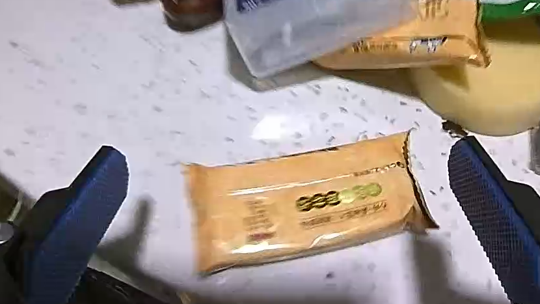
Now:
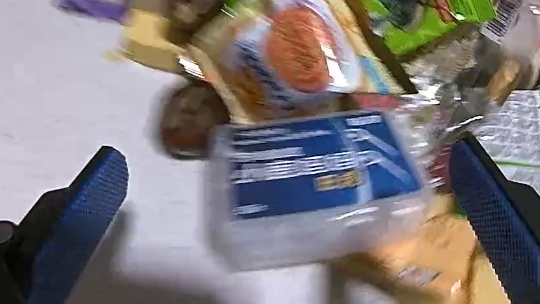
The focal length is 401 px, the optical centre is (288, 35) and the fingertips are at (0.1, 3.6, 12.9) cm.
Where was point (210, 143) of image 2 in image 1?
out of view
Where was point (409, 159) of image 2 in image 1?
out of view
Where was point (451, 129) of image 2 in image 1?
out of view
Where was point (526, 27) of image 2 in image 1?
out of view
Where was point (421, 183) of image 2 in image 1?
out of view
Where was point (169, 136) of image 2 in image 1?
[178, 8]
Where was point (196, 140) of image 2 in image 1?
[203, 5]
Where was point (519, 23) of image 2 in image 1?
out of view
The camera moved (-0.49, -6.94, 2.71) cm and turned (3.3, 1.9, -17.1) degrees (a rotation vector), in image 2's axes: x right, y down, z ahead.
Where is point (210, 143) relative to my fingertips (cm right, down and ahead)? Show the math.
Same point in image 1: out of view, so can't triangulate
Depth by eye ≈ 18.6 cm
Right of the camera ≈ -3.7 cm
Down from the camera ≈ 5.2 cm
Offset = (right, down, depth) - fingertips = (-3.7, 5.2, 18.6) - (0.1, 3.6, 12.9) = (-3.8, 1.6, 5.7) cm
Would the fingertips close on that exact spot? no
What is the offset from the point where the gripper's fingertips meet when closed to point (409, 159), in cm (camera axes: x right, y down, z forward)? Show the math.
Same point in image 1: out of view, so can't triangulate
Depth by eye ≈ 15.5 cm
Right of the camera ≈ 5.0 cm
Down from the camera ≈ 5.2 cm
Offset = (right, down, depth) - fingertips = (5.0, 5.2, 15.5) - (0.1, 3.6, 12.9) = (4.9, 1.6, 2.6) cm
Would the fingertips close on that exact spot? no
